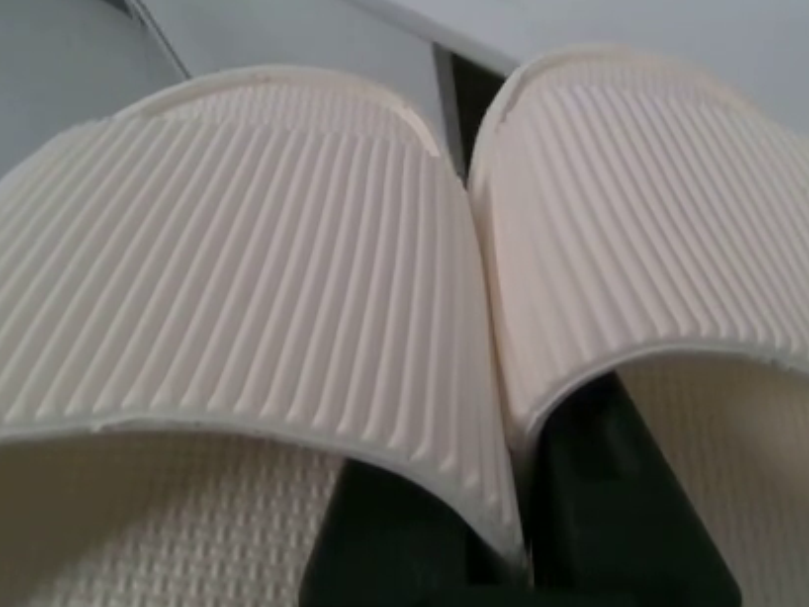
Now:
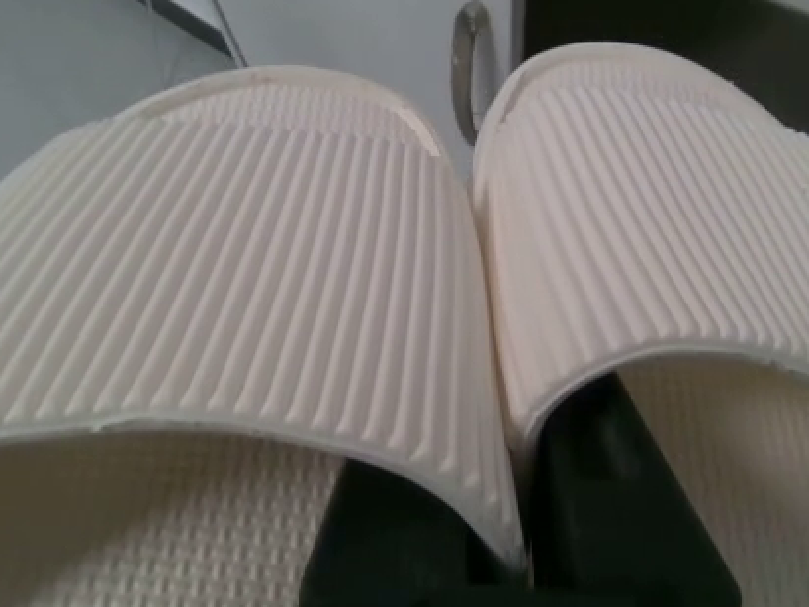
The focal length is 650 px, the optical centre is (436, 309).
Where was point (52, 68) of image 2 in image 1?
[45, 83]
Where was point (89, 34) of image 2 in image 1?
[81, 47]
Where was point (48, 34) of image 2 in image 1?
[40, 48]
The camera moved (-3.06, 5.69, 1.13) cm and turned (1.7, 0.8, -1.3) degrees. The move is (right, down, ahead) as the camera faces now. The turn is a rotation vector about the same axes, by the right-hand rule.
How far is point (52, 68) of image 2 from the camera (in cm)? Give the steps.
Same point in image 1: (45, 83)
Lens distortion: small
Corrected for the turn = (45, 83) rotated by (-1.7, -0.8, 1.3) degrees = (42, 94)
Parallax in y = 94 − 68 = 26 px
Pixels from centre = 94 − 309 = -215 px
Depth = (focal length × move down − pixels from centre × move ahead) / parallax = (650 × 5.69 − (-215) × 1.13) / 26 = (3698.5 − (-242.95)) / 26 = 3941.45 / 26 = 151.6 cm
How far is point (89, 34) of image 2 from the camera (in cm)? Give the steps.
Same point in image 1: (81, 47)
Lens distortion: small
Corrected for the turn = (81, 47) rotated by (-1.7, -0.8, 1.3) degrees = (79, 59)
Parallax in y = 59 − 34 = 25 px
Pixels from centre = 59 − 309 = -250 px
Depth = (focal length × move down − pixels from centre × move ahead) / parallax = (650 × 5.69 − (-250) × 1.13) / 25 = (3698.5 − (-282.5)) / 25 = 3981 / 25 = 159.2 cm
